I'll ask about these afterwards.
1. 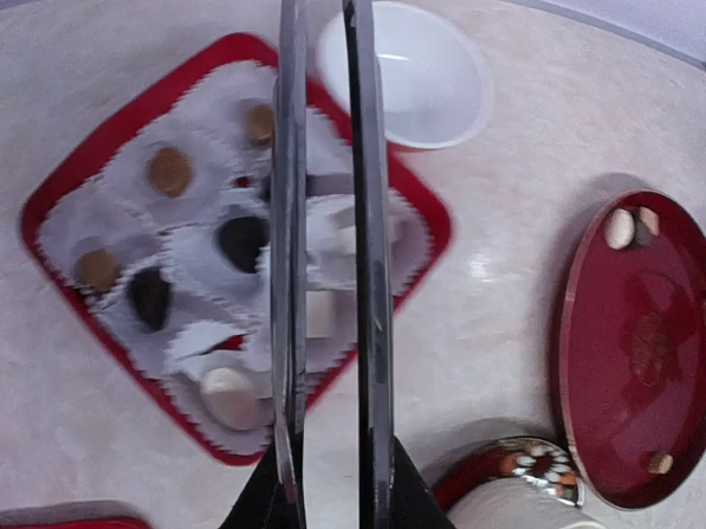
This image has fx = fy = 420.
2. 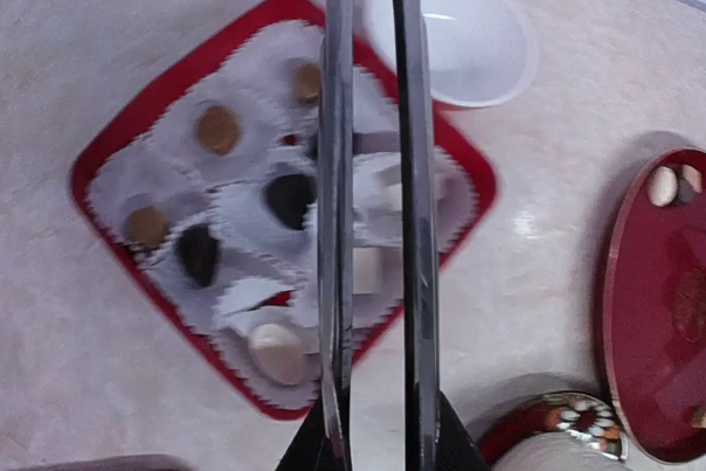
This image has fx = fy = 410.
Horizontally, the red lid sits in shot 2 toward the right.
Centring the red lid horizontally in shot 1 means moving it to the left.
